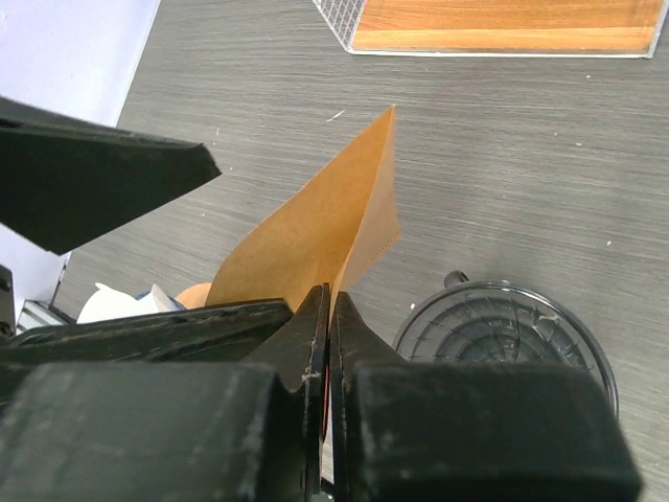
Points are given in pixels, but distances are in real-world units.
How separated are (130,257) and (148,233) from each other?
49mm

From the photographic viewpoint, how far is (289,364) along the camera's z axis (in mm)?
79

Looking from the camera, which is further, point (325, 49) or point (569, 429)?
point (325, 49)

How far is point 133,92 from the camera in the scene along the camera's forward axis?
68.2 cm

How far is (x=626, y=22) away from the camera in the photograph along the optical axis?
1.129 ft

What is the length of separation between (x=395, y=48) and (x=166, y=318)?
17.17 inches

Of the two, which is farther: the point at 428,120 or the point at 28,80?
the point at 28,80

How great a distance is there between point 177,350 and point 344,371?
0.168 feet

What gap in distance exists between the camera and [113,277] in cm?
61.1

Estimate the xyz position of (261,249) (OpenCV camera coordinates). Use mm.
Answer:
(-26, 0, 141)

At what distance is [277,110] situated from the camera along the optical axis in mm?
525

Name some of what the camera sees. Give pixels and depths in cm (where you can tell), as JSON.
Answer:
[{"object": "clear ribbed dripper", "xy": [507, 340]}, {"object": "brown paper coffee filter", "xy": [314, 241], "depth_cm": 13.8}]

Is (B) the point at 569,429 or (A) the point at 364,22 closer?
(B) the point at 569,429

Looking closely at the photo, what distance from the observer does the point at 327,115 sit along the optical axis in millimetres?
487

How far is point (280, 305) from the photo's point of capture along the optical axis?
0.442ft

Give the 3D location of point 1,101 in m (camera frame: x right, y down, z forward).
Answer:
(-0.107, -0.047, 0.129)

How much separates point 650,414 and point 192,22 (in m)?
0.752

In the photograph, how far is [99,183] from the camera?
14.8 cm
